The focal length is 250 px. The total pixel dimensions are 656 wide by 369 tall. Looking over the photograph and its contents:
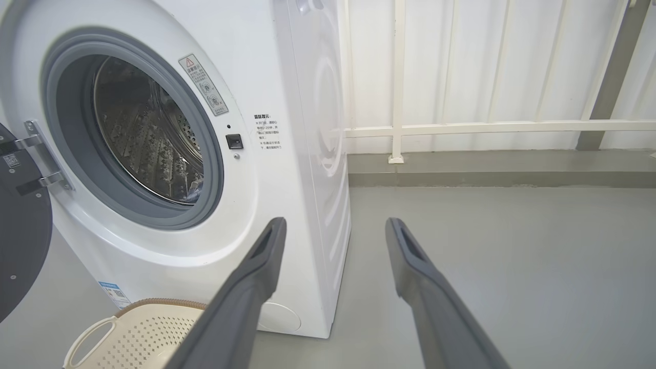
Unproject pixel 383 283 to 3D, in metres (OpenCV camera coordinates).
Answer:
(0.146, 0.263, 0.655)

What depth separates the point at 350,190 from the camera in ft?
3.769

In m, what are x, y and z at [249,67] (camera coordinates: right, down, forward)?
(-0.089, -0.131, 0.286)

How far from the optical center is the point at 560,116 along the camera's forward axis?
970 millimetres

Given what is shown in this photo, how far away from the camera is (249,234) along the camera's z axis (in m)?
0.405

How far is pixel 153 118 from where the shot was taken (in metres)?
0.651

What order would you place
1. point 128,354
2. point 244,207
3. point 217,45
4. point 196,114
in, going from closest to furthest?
1. point 217,45
2. point 196,114
3. point 244,207
4. point 128,354

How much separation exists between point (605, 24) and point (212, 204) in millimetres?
1342

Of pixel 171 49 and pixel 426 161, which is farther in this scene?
pixel 426 161

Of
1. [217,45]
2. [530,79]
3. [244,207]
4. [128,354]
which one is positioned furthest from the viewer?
[530,79]

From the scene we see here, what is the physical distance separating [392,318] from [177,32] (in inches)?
25.22

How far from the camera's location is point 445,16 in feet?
2.949

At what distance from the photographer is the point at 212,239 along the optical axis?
45.6cm

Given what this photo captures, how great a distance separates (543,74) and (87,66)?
1320 millimetres

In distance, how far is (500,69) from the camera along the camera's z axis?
93.5 cm

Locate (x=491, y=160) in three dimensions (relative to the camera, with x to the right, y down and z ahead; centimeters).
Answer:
(71.9, -9.8, 109.8)

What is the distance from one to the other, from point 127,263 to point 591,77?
1.538 metres

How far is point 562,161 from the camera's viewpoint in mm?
1022

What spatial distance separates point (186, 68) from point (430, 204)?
2.991ft

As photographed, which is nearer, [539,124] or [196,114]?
[196,114]

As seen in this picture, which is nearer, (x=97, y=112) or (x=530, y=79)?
(x=97, y=112)

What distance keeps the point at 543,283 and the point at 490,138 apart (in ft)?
2.364

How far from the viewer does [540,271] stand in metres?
0.630
